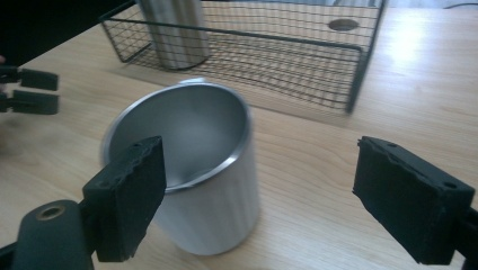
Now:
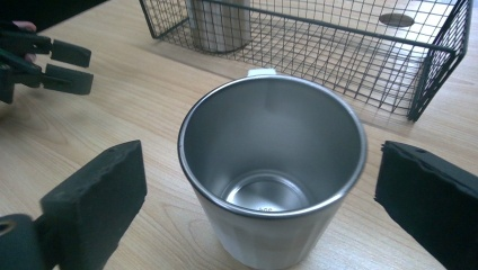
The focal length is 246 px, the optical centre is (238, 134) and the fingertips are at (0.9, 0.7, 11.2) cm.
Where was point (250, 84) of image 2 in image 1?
[174, 92]
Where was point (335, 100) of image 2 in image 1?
[236, 98]
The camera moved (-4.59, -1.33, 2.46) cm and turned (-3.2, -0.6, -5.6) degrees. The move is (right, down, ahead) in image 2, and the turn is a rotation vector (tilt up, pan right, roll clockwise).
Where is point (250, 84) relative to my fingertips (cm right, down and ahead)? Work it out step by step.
Match in image 1: (174, 92)
Lens distortion: small
Corrected for the turn = (174, 92) rotated by (3.2, 0.6, 5.6) degrees = (181, 72)
Parallax in x = 181 - 250 = -69 px
Pixels from centre = 181 - 238 = -57 px
Depth = (focal length × move right - pixels from centre × move ahead) / parallax = (246 × (-4.59) - (-57) × 2.46) / (-69) = (-1129.14 - (-140.22)) / (-69) = -988.92 / (-69) = 14.3 cm
Right of the camera = (x - centre x) × depth / focal length = (250 - 238) × 14.3 / 246 = 0.7 cm
Down from the camera = (y - centre y) × depth / focal length = (84 - 134) × 14.3 / 246 = -2.9 cm
Offset = (right, down, depth) - fingertips = (0.7, -2.9, 14.3) - (0.9, 0.7, 11.2) = (-0.2, -3.6, 3.1) cm
Would closing now pinch that exact spot? no
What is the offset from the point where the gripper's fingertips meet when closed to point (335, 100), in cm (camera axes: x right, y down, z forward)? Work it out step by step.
Match in image 1: (236, 98)
Lens distortion: small
Corrected for the turn = (236, 98) rotated by (3.2, 0.6, 5.6) degrees = (243, 84)
Parallax in x = 243 - 335 = -92 px
Pixels from centre = 243 - 238 = 5 px
Depth = (focal length × move right - pixels from centre × move ahead) / parallax = (246 × (-4.59) - 5 × 2.46) / (-92) = (-1129.14 - 12.3) / (-92) = -1141.44 / (-92) = 12.4 cm
Right of the camera = (x - centre x) × depth / focal length = (335 - 238) × 12.4 / 246 = 4.9 cm
Down from the camera = (y - centre y) × depth / focal length = (100 - 134) × 12.4 / 246 = -1.7 cm
Offset = (right, down, depth) - fingertips = (4.9, -1.7, 12.4) - (0.9, 0.7, 11.2) = (4.0, -2.4, 1.2) cm
Would closing now pinch that exact spot? no
